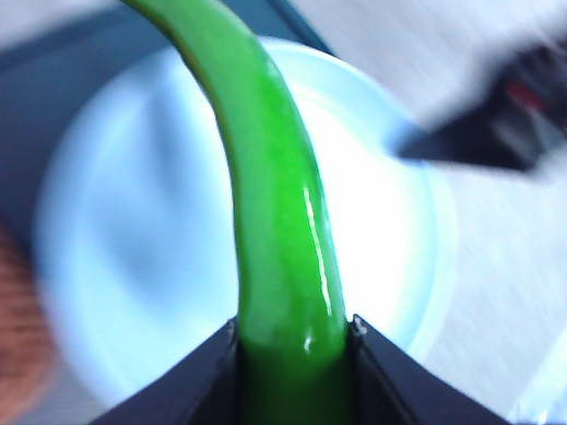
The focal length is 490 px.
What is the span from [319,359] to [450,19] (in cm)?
45.5

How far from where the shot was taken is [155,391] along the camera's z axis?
0.089 metres

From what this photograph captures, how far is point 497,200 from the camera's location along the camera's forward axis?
16.52 inches

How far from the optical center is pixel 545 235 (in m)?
0.420

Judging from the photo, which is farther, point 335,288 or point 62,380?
point 62,380

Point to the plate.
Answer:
[158,252]

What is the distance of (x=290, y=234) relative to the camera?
0.113 m

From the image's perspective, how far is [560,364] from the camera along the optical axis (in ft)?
1.260

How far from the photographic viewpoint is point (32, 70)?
0.341 meters

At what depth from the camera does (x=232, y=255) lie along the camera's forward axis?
30.3cm

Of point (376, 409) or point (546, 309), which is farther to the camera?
point (546, 309)

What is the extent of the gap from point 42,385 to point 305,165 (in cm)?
18.8

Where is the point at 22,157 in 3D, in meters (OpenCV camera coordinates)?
(-0.163, -0.034, 0.318)

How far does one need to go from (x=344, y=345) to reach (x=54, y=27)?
13.41 inches

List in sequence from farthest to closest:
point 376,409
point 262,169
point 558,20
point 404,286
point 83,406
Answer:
point 558,20
point 404,286
point 83,406
point 262,169
point 376,409

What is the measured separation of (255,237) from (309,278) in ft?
0.053

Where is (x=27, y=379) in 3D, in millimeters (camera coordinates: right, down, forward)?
(-118, 77, 230)

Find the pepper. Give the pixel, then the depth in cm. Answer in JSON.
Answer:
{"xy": [279, 243], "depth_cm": 11.3}

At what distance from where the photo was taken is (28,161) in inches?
12.54
